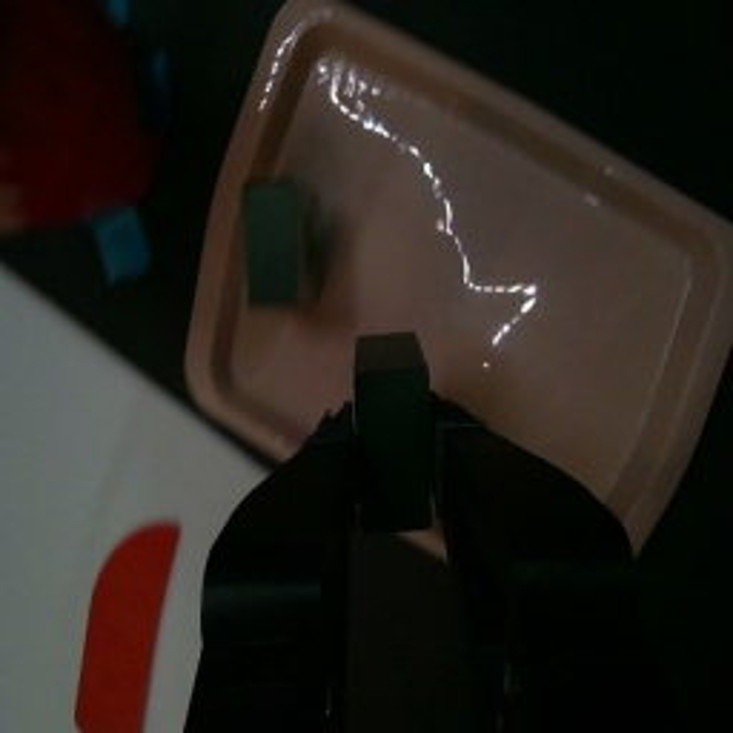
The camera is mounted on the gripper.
Query: Distance from the point at (207, 576) to the flat pink tray at pixel (545, 316)? A rough figure will do. Reply in plain English.
Result: distance from the flat pink tray at pixel (545, 316) to the point at (207, 576) is roughly 169 millimeters
Query: For this image, determine the depth of the flat pink tray at pixel (545, 316). A rough figure will do. Reply in plain English.
Result: In this image, the depth of the flat pink tray at pixel (545, 316) is roughly 197 millimeters.
Query: what is distance between the point at (18, 284) and the point at (336, 327)
A rough figure will do. Reply in plain English.
Result: In the real scene, the point at (18, 284) and the point at (336, 327) are separated by 167 millimeters, point to point.
Query: what's the real distance the point at (130, 256) to the point at (399, 554)
A rough figure will do. Reply in plain English.
Result: The distance from the point at (130, 256) to the point at (399, 554) is 172 millimeters.
